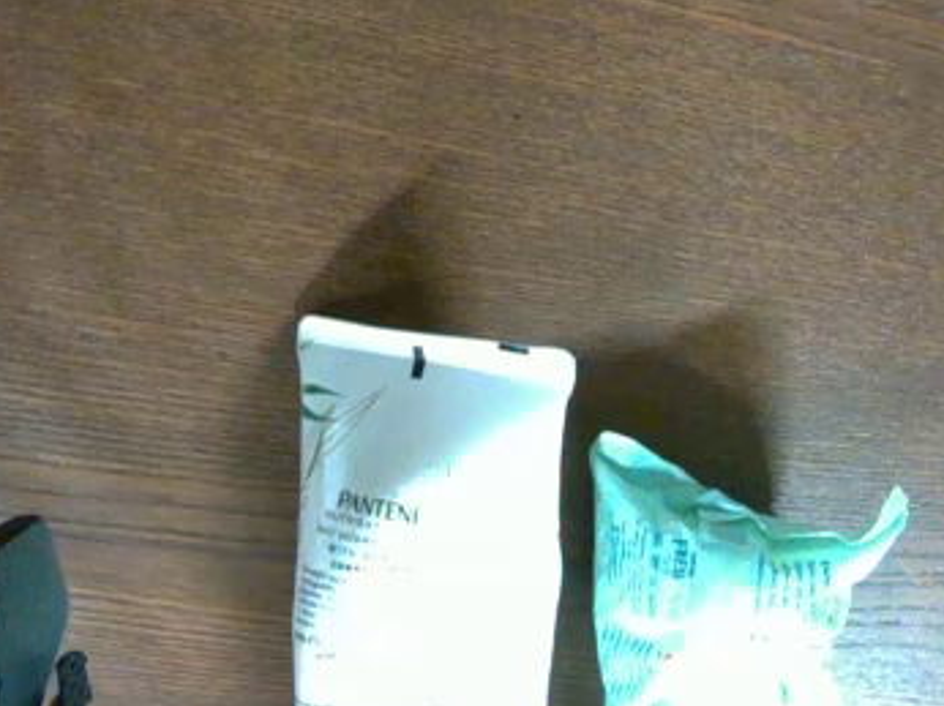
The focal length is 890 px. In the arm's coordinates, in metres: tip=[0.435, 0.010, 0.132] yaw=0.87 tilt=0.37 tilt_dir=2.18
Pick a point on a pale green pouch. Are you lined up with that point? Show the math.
Pale green pouch: pixel (724, 584)
Going straight down, the gripper lands at: (459, 351)
Gap right in the picture ≈ 0.061 m
Gap up in the picture ≈ -0.052 m
Picture right, in the arm's axes = (cos(yaw), sin(yaw)) = (cos(0.87), sin(0.87)) = (0.645, 0.764)
Picture up, in the arm's axes = (-sin(yaw), cos(yaw)) = (-0.764, 0.645)
Move = gap right × picture right + gap up × picture up = 0.061 × (0.645, 0.764) + (-0.052) × (-0.764, 0.645) = (0.079, 0.013) m
Goal = tip + move = (0.435, 0.010) + (0.079, 0.013) = (0.514, 0.023) m
Distance to move = √(0.079² + 0.013²) = 0.080 m
Lined up (within 0.02 m)? 0.080 ≥ 0.02, so no
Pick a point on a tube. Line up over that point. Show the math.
Tube: pixel (435, 410)
Going straight down, the gripper lands at: (459, 351)
Gap right in the picture ≈ -0.005 m
Gap up in the picture ≈ -0.013 m
Picture right, in the arm's axes = (cos(yaw), sin(yaw)) = (cos(0.87), sin(0.87)) = (0.645, 0.764)
Picture up, in the arm's axes = (-sin(yaw), cos(yaw)) = (-0.764, 0.645)
Move = gap right × picture right + gap up × picture up = -0.005 × (0.645, 0.764) + (-0.013) × (-0.764, 0.645) = (0.007, -0.012) m
Goal = tip + move = (0.435, 0.010) + (0.007, -0.012) = (0.442, -0.002) m
Distance to move = √(0.007² + (-0.012)²) = 0.014 m
Lined up before the move (within 0.02 m)? 0.014 < 0.02, so yes
